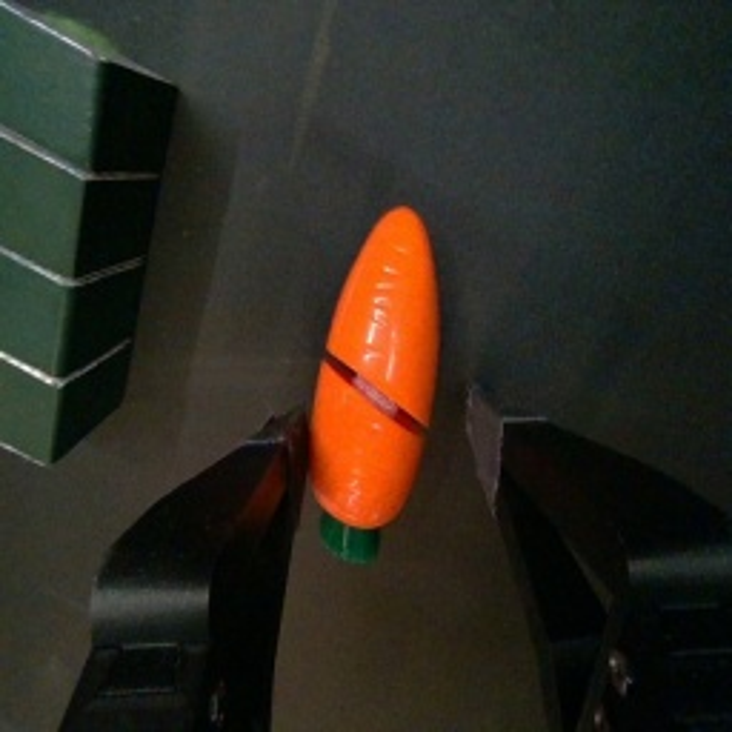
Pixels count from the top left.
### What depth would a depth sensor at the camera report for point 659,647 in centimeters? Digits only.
6.9

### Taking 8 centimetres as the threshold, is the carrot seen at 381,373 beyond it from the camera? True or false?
true

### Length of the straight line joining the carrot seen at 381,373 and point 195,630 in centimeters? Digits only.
6.8

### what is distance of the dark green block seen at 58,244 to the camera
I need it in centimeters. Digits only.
11.2

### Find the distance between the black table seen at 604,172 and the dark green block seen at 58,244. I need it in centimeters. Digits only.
15.1

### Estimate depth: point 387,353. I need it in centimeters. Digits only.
12.3

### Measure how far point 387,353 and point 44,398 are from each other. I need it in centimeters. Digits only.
9.5

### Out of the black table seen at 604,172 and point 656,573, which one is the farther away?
black table seen at 604,172

